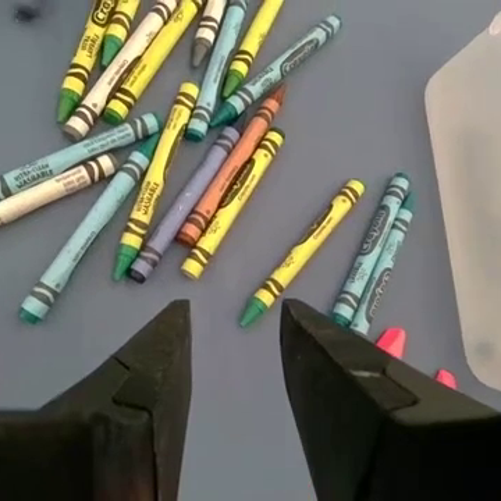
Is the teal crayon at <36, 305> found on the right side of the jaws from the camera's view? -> No
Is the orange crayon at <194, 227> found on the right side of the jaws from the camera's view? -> No
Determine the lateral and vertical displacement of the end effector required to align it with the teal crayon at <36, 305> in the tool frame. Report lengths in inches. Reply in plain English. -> To center the teal crayon at <36, 305> on the tool axis, the gripper moves 2.8 inches to the left and 0.9 inches down.
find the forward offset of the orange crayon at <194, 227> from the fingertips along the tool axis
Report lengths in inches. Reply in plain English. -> Looking down the gripper's axis, the fingertips are behind the orange crayon at <194, 227> by 3.4 inches.
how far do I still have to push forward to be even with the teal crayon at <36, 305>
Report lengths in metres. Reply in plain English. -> Along where the gripper points, the separation between its tips and the teal crayon at <36, 305> is 0.055 metres.
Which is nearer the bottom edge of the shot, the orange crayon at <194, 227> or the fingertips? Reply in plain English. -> The fingertips are closer to the bottom edge than the orange crayon at <194, 227>.
